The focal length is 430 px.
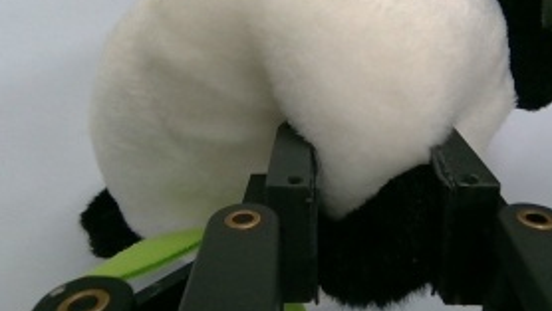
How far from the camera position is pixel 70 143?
0.201 metres

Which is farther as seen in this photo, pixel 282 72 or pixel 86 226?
pixel 86 226

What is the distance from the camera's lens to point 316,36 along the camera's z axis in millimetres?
84

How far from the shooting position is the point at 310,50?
8.3cm

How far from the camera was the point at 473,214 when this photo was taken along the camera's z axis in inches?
2.90

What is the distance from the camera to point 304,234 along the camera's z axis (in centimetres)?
7.9

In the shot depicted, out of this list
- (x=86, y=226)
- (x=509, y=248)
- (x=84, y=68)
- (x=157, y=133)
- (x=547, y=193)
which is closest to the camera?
(x=509, y=248)

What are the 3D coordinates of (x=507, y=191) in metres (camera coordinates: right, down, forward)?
(0.161, 0.025, 0.286)

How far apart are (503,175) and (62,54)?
0.285 metres

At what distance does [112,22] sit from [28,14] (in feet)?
0.126

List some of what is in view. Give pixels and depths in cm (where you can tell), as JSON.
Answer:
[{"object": "panda", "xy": [302, 60], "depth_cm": 8.5}, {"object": "flat green leaf", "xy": [149, 254]}]

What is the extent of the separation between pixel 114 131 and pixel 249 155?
0.131 ft

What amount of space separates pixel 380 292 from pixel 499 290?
2.5 centimetres

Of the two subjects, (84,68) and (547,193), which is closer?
(84,68)

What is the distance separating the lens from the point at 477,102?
0.095m

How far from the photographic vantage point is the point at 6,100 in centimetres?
20.2

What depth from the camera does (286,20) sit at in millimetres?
99

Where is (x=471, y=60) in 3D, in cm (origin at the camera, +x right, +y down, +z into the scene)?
(4.1, -2.0, 8.6)
